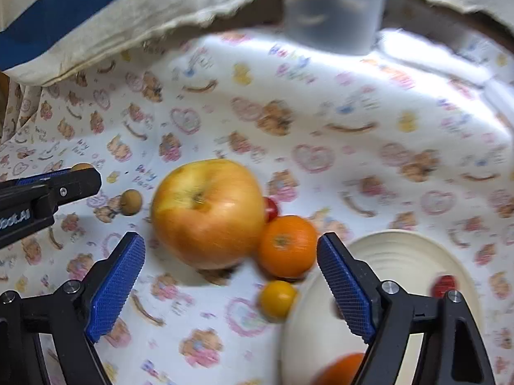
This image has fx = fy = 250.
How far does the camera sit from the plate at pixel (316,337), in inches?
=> Its depth is about 5.9 inches.
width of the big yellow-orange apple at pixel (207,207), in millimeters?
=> About 77 millimeters.
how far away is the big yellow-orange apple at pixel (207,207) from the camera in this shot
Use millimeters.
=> Its depth is about 155 millimeters.
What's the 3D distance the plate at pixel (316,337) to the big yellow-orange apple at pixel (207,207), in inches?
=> That's roughly 5.1 inches.
